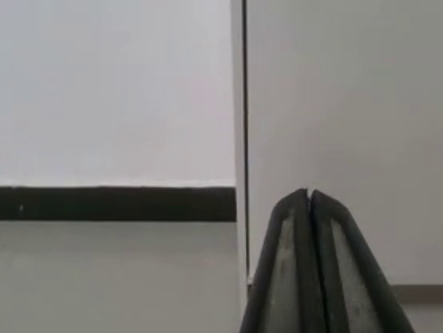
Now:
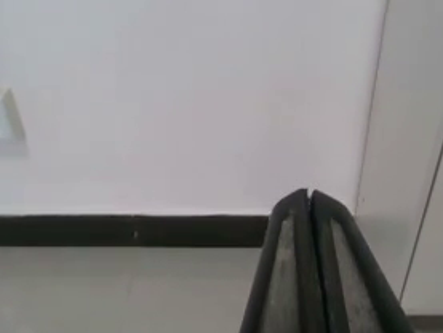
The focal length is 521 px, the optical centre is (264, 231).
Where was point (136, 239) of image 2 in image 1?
[17, 211]
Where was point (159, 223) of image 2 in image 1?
[38, 194]
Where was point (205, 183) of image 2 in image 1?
[80, 152]
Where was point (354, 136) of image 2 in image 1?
[227, 101]
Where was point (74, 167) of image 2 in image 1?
out of view
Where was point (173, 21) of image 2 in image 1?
out of view
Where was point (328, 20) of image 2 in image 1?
out of view
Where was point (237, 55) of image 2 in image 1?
[88, 12]
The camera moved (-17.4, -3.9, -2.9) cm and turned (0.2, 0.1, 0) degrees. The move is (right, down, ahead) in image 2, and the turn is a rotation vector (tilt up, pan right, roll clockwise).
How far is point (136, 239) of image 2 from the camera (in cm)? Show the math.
Same point in image 1: (17, 211)
Lens distortion: small
With the camera's turn undone = (17, 211) rotated by (-0.2, -0.1, 0) degrees = (16, 213)
Parallax in x = 16 - 136 = -120 px
Pixels from centre = 16 - 264 = -248 px
Depth = (focal length × move right - pixels from centre × move ahead) / parallax = (521 × (-17.4) - (-248) × (-2.9)) / (-120) = (-9065.4 - 719.2) / (-120) = -9784.6 / (-120) = 81.5 cm
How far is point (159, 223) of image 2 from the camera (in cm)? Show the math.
Same point in image 1: (38, 194)
Lens distortion: small
With the camera's turn undone = (38, 194) rotated by (-0.2, -0.1, 0) degrees = (37, 196)
Parallax in x = 37 - 159 = -122 px
Pixels from centre = 37 - 264 = -227 px
Depth = (focal length × move right - pixels from centre × move ahead) / parallax = (521 × (-17.4) - (-227) × (-2.9)) / (-122) = (-9065.4 - 658.3) / (-122) = -9723.7 / (-122) = 79.7 cm
